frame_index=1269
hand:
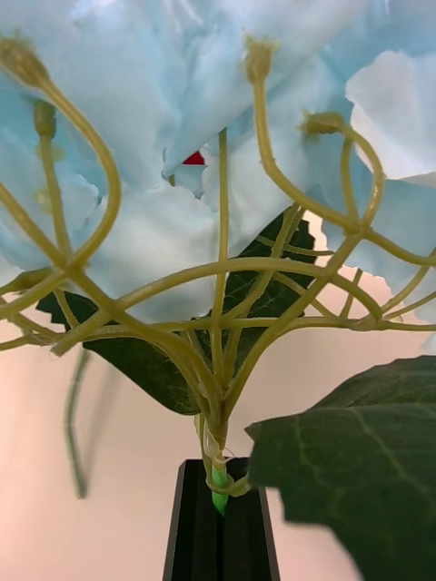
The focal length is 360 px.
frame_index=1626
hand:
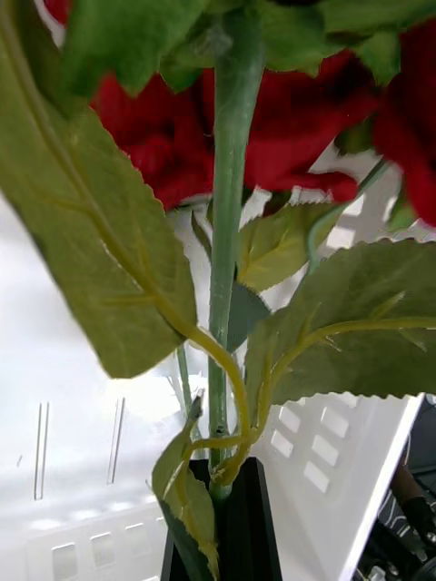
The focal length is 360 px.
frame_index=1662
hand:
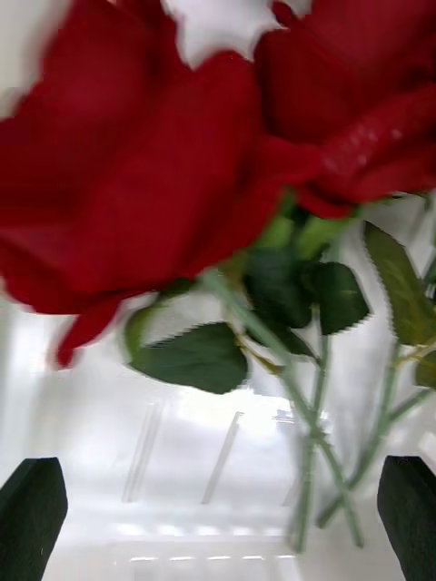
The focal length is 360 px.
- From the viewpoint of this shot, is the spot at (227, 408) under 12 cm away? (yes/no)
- no
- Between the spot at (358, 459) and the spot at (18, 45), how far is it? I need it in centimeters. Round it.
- I get 29 cm.
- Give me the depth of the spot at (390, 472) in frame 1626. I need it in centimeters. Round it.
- About 24 cm from the camera.
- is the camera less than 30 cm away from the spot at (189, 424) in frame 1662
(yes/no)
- yes
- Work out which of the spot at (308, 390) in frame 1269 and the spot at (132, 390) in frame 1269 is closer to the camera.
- The spot at (308, 390) in frame 1269 is nearer the lens.
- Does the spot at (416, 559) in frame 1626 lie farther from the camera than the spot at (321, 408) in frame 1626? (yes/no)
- yes
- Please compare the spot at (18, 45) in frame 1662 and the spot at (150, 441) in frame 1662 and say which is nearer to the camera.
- The spot at (18, 45) in frame 1662.
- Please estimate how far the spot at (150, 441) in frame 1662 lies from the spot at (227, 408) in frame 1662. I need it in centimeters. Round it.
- It's about 5 cm.
